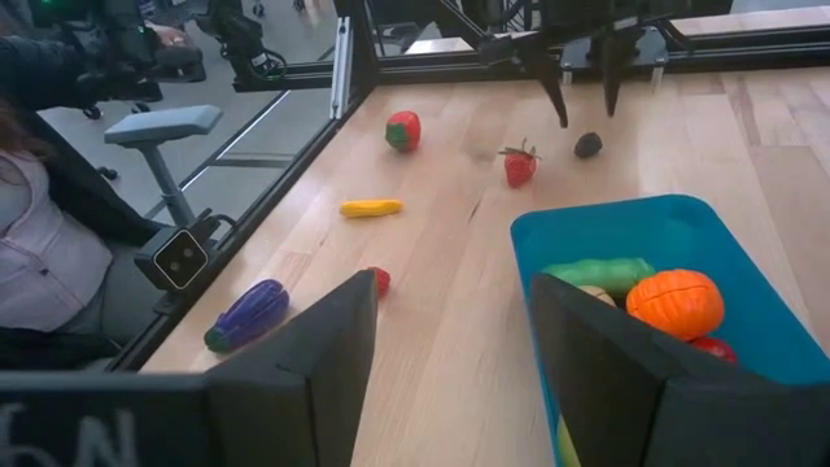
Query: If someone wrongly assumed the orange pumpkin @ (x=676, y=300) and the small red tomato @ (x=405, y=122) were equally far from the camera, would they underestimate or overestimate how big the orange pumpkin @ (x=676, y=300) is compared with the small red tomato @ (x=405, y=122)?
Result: overestimate
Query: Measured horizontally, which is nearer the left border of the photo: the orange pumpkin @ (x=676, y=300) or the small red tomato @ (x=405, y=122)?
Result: the small red tomato
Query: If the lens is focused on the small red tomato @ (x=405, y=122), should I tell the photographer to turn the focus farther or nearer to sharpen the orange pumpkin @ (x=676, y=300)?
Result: nearer
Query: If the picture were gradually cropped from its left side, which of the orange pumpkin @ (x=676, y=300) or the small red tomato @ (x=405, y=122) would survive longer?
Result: the orange pumpkin
